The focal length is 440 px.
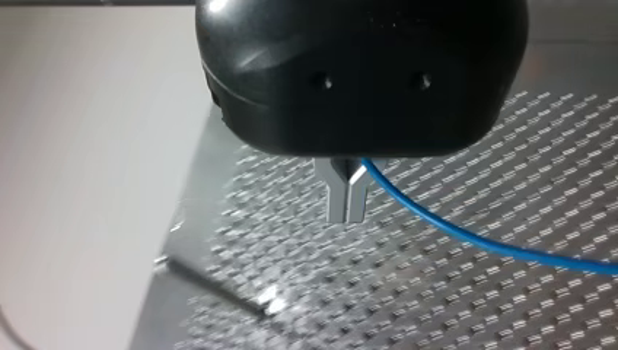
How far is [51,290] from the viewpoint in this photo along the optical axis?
0.45m

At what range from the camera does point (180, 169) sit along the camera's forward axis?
0.48 metres

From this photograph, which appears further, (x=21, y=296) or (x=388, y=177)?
(x=21, y=296)

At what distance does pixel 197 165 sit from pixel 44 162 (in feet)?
0.67

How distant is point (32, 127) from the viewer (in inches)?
22.07

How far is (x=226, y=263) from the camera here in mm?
417

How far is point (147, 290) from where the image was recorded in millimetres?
422

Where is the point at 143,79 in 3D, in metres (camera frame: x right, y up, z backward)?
(-0.214, 0.137, -0.558)

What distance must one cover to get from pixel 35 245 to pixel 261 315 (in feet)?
0.90

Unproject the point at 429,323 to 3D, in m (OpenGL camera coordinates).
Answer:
(0.093, -0.108, -0.357)

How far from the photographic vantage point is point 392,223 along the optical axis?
399 mm

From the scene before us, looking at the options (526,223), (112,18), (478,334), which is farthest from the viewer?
(112,18)

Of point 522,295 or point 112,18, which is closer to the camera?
point 522,295

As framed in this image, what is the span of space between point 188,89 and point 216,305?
269 mm

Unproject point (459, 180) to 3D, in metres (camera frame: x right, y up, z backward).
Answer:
(0.133, 0.008, -0.403)

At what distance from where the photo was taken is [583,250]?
14.01 inches

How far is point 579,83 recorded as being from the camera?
0.42 metres

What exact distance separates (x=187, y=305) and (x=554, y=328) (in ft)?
1.00

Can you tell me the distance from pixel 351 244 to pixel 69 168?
347mm

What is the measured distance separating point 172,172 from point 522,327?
0.36 metres

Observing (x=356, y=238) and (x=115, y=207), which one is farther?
(x=115, y=207)

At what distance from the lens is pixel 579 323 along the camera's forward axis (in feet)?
1.10

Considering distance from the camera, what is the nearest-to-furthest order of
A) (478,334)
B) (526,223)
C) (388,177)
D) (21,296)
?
1. (478,334)
2. (526,223)
3. (388,177)
4. (21,296)
